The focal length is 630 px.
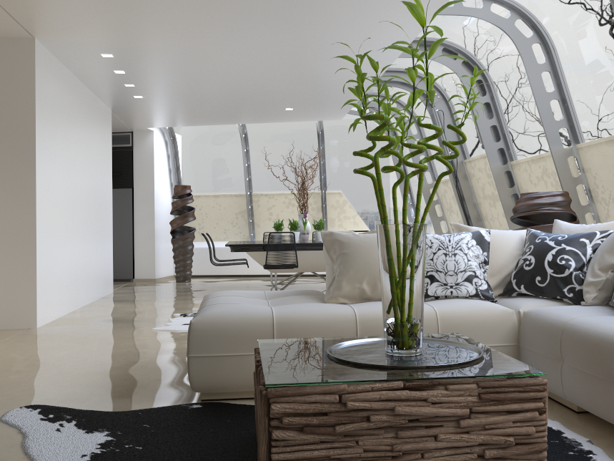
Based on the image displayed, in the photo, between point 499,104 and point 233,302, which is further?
point 499,104

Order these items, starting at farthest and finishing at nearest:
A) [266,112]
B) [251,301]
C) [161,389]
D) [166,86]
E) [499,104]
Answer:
[266,112] → [166,86] → [499,104] → [251,301] → [161,389]

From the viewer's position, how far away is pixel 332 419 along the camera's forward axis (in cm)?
208

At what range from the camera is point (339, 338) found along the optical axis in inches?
115

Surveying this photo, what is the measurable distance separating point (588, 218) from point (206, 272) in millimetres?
8238

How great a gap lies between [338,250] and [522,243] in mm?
1238

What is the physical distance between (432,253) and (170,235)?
31.8ft

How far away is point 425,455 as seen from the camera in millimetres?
2114

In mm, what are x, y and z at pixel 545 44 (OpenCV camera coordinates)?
(2386, -1860, 6330)

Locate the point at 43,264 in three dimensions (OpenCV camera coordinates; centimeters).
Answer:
(-272, 35, 652)

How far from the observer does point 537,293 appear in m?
3.82

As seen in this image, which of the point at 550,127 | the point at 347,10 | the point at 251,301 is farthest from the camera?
the point at 550,127

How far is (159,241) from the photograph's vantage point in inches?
487

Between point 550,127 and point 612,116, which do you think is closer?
point 612,116

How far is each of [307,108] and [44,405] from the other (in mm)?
7532

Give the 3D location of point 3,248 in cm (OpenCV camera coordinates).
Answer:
(-301, 17, 627)

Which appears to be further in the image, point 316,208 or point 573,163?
point 316,208

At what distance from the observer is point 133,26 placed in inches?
236

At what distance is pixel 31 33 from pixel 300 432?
5525mm

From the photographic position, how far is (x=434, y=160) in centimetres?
1074

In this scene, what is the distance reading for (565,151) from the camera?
6.35 metres

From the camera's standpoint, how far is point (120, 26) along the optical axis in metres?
6.00

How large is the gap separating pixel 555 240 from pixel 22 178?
16.4 ft
